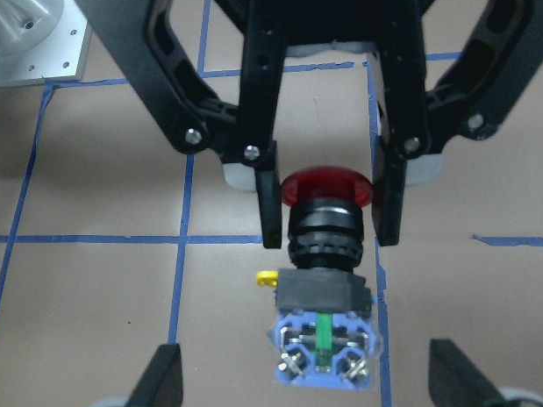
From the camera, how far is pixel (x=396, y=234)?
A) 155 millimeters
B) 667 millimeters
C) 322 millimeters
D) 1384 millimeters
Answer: A) 155 millimeters
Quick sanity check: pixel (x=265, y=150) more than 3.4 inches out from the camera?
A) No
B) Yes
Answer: B) Yes
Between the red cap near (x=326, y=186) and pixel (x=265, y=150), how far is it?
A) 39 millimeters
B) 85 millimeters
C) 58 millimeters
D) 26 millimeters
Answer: A) 39 millimeters
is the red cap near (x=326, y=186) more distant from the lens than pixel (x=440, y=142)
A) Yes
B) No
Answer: A) Yes
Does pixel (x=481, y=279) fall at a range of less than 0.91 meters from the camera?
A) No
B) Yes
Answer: B) Yes
